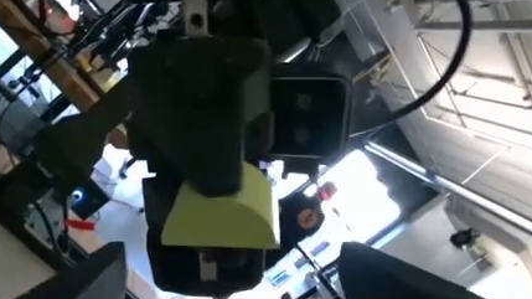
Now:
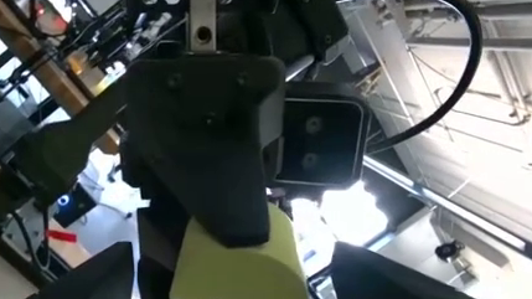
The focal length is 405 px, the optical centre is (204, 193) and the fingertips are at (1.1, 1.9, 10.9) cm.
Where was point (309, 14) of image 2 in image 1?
out of view
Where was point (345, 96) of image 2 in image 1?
[331, 73]
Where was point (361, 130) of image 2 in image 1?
[348, 106]
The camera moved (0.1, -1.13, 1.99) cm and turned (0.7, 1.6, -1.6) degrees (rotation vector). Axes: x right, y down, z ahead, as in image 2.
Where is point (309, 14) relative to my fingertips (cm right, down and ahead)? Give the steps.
In image 1: out of view, so can't triangulate
Depth ≈ 22.3 cm
Right of the camera = (x − centre x) × depth / focal length = (309 − 204) × 22.3 / 405 = 5.8 cm
Down from the camera = (y − centre y) × depth / focal length = (14 − 193) × 22.3 / 405 = -9.9 cm
Offset = (right, down, depth) − fingertips = (5.8, -9.9, 22.3) − (1.1, 1.9, 10.9) = (4.7, -11.8, 11.4) cm
Is that point where the fingertips would close? no
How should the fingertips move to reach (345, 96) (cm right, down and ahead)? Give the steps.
In image 1: (331, 73)
Lens distortion: too large to triangulate
Depth ≈ 18.4 cm
Right of the camera = (x − centre x) × depth / focal length = (345 − 204) × 18.4 / 405 = 6.4 cm
Down from the camera = (y − centre y) × depth / focal length = (96 − 193) × 18.4 / 405 = -4.4 cm
Offset = (right, down, depth) − fingertips = (6.4, -4.4, 18.4) − (1.1, 1.9, 10.9) = (5.3, -6.3, 7.5) cm
Is that point where the fingertips would close? no
